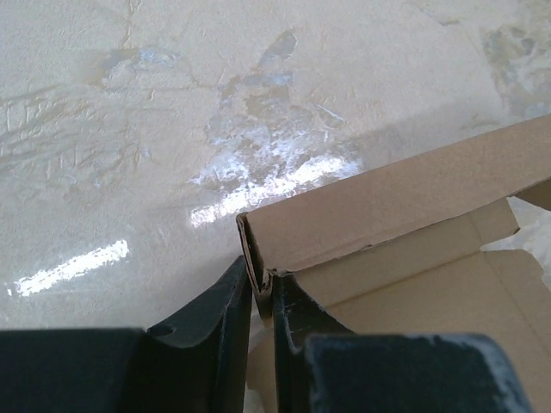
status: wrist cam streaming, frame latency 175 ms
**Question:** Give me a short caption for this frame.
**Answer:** Black gripper at a cardboard box edge

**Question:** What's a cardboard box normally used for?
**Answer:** It's used for packing, storing or shipping things.

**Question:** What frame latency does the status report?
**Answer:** 175 ms

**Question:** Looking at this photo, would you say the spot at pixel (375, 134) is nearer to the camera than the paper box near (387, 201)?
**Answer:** no

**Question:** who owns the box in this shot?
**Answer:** Can't tell from the photo.

